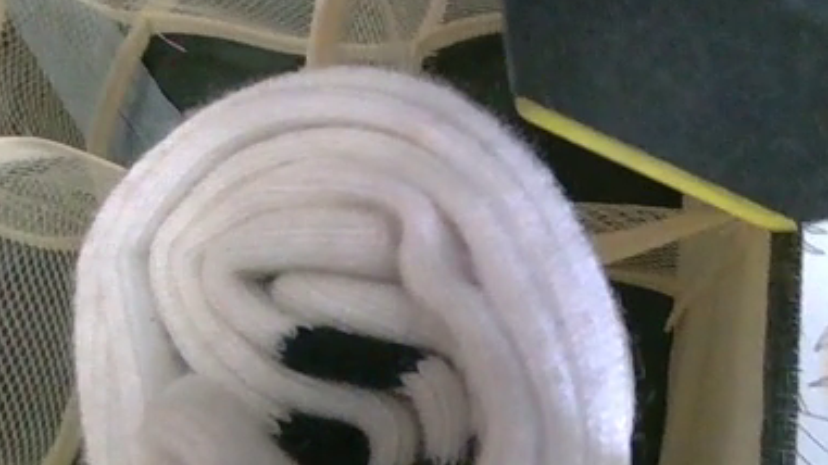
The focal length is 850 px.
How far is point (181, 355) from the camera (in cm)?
6.3
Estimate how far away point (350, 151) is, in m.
0.063
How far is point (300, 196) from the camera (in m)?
0.063
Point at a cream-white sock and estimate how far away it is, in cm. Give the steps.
Location: (370, 381)
Opposite edges: (83, 418), (631, 418)
Size in the image = 631 - 83 = 548 px
True size ≈ 4.1 cm
Distance = focal length · true size / size in the image = 850 · 4.1 / 548 = 6.4 cm
